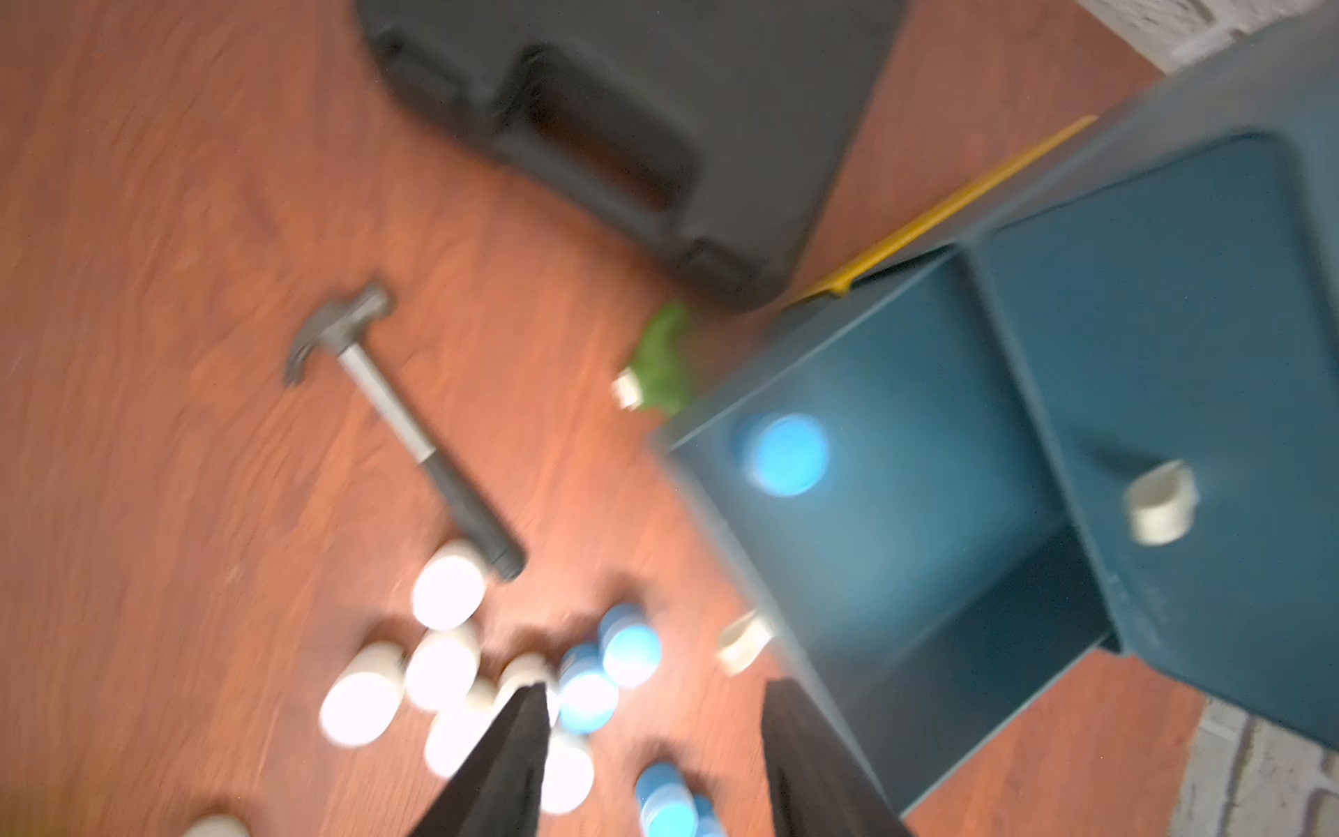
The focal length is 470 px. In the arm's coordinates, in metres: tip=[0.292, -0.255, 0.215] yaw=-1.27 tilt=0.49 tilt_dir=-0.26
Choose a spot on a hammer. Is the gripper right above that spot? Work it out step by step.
Hammer: at (332, 329)
Spot straight below the gripper: (570, 498)
Offset right in the picture ≈ -0.121 m
Offset up in the picture ≈ 0.092 m
Picture right, in the arm's axes = (cos(yaw), sin(yaw)) = (cos(-1.27), sin(-1.27)) = (0.296, -0.955)
Picture up, in the arm's axes = (-sin(yaw), cos(yaw)) = (0.955, 0.296)
Move = offset right * picture right + offset up * picture up = -0.121 * (0.296, -0.955) + 0.092 * (0.955, 0.296) = (0.052, 0.143) m
Target = tip + move = (0.292, -0.255) + (0.052, 0.143) = (0.344, -0.112) m
Length of the move = sqrt(0.052^2 + 0.143^2) = 0.152 m
Lined up (within 0.02 m)? 0.152 >= 0.02, so no
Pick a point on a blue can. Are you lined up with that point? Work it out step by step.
Blue can: at (667, 806)
Spot straight below the gripper: (570, 498)
Offset right in the picture ≈ 0.053 m
Offset up in the picture ≈ -0.178 m
Picture right, in the arm's axes = (cos(yaw), sin(yaw)) = (cos(-1.27), sin(-1.27)) = (0.296, -0.955)
Picture up, in the arm's axes = (-sin(yaw), cos(yaw)) = (0.955, 0.296)
Move = offset right * picture right + offset up * picture up = 0.053 * (0.296, -0.955) + (-0.178) * (0.955, 0.296) = (-0.154, -0.103) m
Target = tip + move = (0.292, -0.255) + (-0.154, -0.103) = (0.138, -0.358) m
Length of the move = sqrt((-0.154)^2 + (-0.103)^2) = 0.185 m
Lined up (within 0.02 m)? 0.185 >= 0.02, so no
